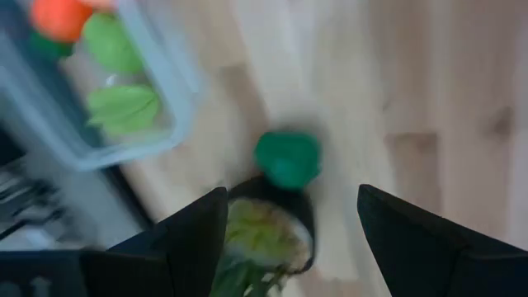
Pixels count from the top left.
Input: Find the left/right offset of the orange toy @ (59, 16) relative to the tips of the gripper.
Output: left 17.9 centimetres
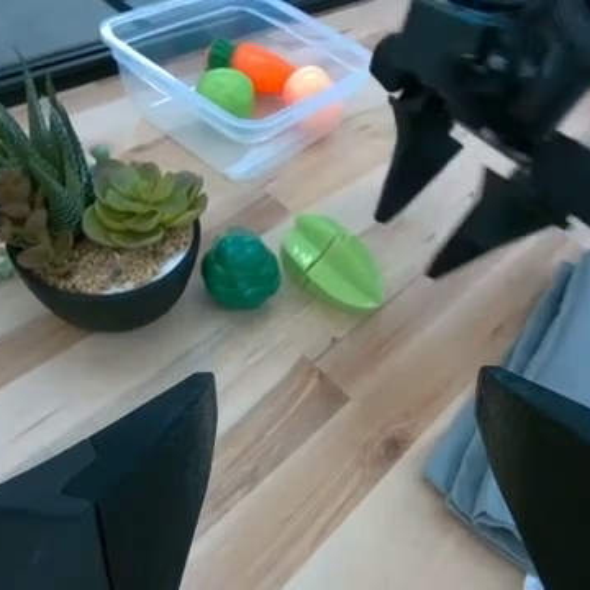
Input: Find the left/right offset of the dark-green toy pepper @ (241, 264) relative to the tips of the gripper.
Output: left 4.3 centimetres
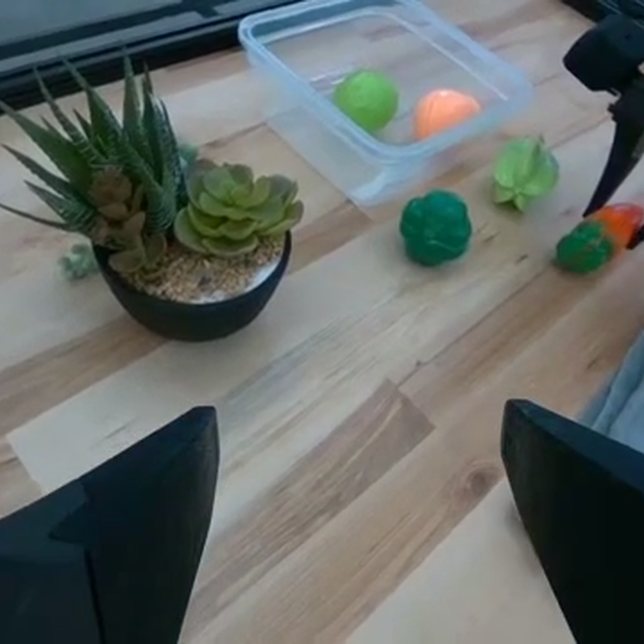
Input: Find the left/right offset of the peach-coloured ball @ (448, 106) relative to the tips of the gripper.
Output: right 9.5 centimetres
